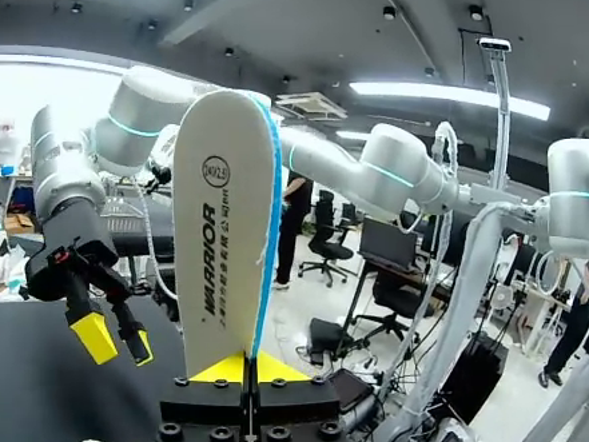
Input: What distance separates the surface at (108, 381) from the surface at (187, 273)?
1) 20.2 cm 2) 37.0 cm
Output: 2
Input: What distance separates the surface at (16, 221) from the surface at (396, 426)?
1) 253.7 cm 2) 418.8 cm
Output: 2
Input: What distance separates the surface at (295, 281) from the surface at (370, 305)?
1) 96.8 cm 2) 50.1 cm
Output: 1
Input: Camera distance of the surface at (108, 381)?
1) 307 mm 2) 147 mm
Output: 1
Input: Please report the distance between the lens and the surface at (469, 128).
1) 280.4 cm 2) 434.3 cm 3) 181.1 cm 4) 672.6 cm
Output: 2
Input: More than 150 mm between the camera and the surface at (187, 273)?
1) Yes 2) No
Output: 2
